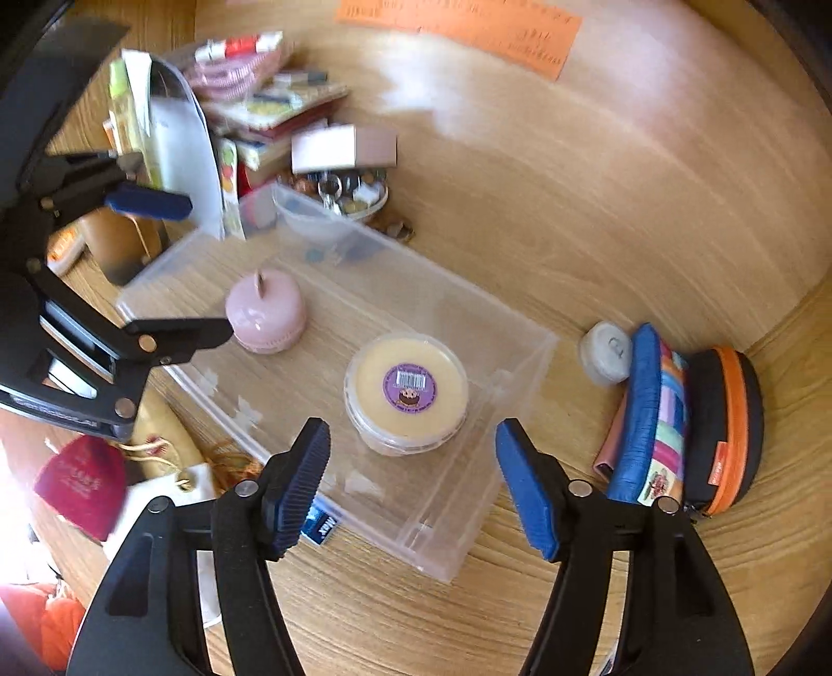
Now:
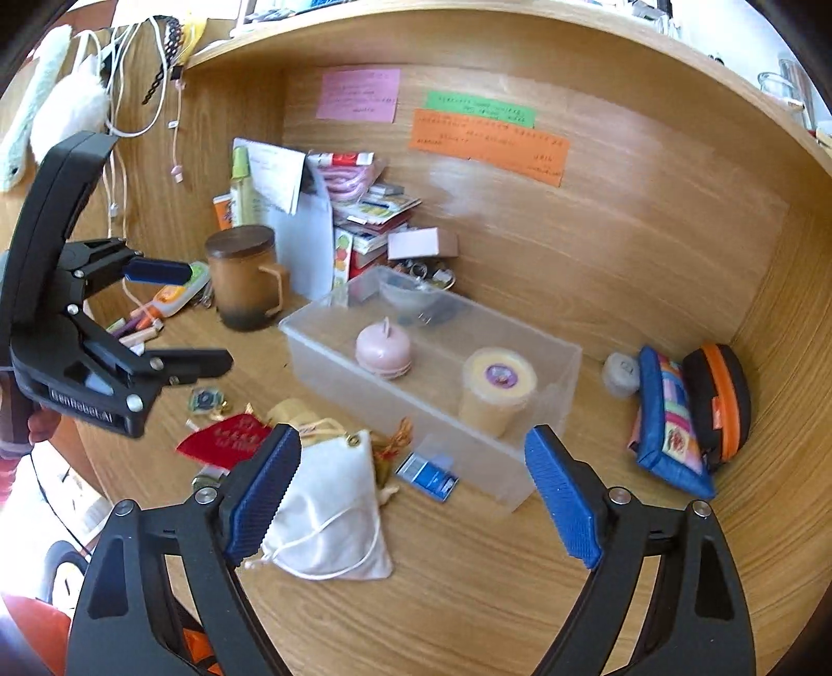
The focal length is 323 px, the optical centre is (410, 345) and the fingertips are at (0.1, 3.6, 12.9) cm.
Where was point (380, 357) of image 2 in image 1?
[254, 327]
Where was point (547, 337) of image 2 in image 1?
[504, 310]
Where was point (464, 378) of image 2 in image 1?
[348, 386]
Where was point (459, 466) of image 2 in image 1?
[346, 500]
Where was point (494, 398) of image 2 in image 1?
[388, 429]
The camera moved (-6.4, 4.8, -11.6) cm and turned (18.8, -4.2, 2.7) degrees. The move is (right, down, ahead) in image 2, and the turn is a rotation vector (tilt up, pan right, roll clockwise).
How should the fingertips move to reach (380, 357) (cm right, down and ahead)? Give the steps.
In image 1: (254, 327)
Lens distortion: too large to triangulate
Estimated depth ≈ 31.9 cm
Right of the camera = (x - centre x) · depth / focal length = (380 - 410) · 31.9 / 323 = -3.0 cm
Down from the camera = (y - centre y) · depth / focal length = (357 - 345) · 31.9 / 323 = 1.2 cm
From the fingertips = (right, down, depth) - fingertips = (-3.0, 1.2, 31.9) - (0.1, 3.6, 12.9) = (-3.1, -2.4, 19.0) cm
Between the fingers? no
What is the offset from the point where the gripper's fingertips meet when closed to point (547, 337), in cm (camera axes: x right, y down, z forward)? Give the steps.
In image 1: (504, 310)
Lens distortion: small
Without the rotation = (504, 310) rotated by (-18.8, 4.2, -2.7) degrees = (533, 413)
Parallax in y = 413 - 337 = 76 px
Pixels from centre = 413 - 345 = 68 px
Depth = (focal length · move down - pixels from centre · move ahead) / parallax = (323 · 4.8 - 68 · (-11.6)) / 76 = (1550.4 - (-788.8)) / 76 = 2339.2 / 76 = 30.8 cm
Right of the camera ≈ 13.9 cm
Down from the camera ≈ -0.8 cm
From the fingertips = (right, down, depth) - fingertips = (13.9, -0.8, 30.8) - (0.1, 3.6, 12.9) = (13.8, -4.4, 17.9) cm
Between the fingers? no
